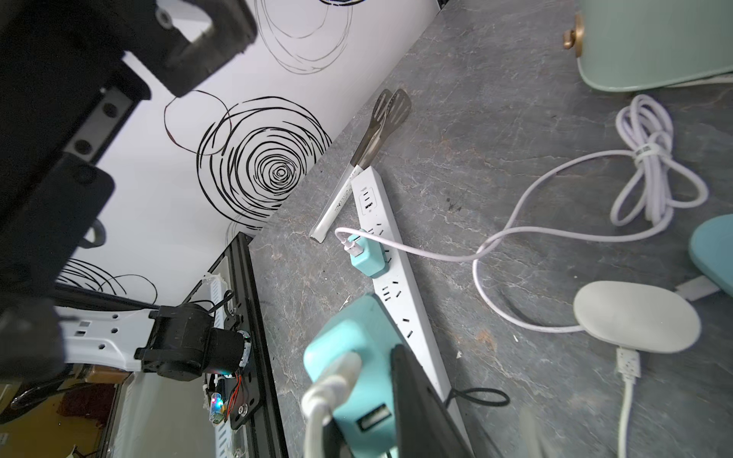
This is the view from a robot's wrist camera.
camera range to the spot at x=335, y=137: 26 in.
the spot at x=280, y=347 depth from viewpoint: 16 in.
which farther the charger brick at pixel x=351, y=341 vs the spot at x=431, y=227: The spot at x=431, y=227.
range to the spot at x=619, y=423: 8 in.
measured distance the charger brick at pixel x=351, y=341 to the spot at x=626, y=144: 13 in.
farther target (the spot at x=143, y=284, the spot at x=626, y=144): The spot at x=143, y=284.
the spot at x=619, y=423 ↔ the spot at x=280, y=347 distance: 15 in.
camera depth of the spot at x=457, y=93: 18 in.
